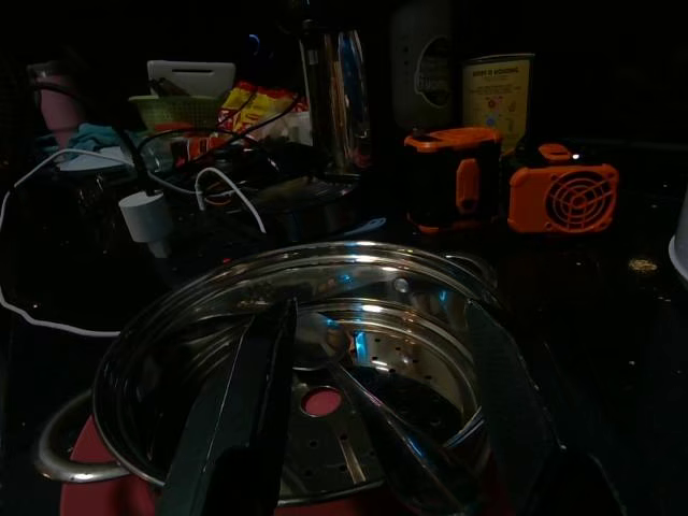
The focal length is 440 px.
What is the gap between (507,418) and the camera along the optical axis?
0.078m

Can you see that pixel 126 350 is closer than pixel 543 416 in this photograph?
No

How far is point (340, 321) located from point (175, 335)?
8.6 centimetres

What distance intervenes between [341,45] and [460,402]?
33.5cm

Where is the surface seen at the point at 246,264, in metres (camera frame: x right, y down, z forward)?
(-0.060, 0.010, 0.258)

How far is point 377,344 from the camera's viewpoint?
0.749ft

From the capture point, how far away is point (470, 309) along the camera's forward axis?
103 millimetres

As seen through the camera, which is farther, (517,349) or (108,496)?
(108,496)

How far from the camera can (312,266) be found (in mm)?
262

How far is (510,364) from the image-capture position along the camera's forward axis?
81 millimetres

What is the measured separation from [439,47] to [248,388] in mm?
434

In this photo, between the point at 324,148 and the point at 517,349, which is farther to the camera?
the point at 324,148

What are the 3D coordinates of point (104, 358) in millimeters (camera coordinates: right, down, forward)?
(-101, 46, 180)

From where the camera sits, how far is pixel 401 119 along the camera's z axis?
43.3 centimetres

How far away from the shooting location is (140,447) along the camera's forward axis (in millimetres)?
147

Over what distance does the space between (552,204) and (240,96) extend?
0.595 m

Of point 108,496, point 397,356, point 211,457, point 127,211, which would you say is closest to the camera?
point 211,457

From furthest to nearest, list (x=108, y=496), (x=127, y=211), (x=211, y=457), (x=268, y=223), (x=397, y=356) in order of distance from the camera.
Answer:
1. (x=268, y=223)
2. (x=127, y=211)
3. (x=397, y=356)
4. (x=108, y=496)
5. (x=211, y=457)

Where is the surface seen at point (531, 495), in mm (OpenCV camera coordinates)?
(28, 39, 68)

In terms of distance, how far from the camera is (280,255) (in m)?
0.264

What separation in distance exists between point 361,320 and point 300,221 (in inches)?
7.63

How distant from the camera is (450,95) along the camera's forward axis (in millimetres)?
457

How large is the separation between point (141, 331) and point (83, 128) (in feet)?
2.548
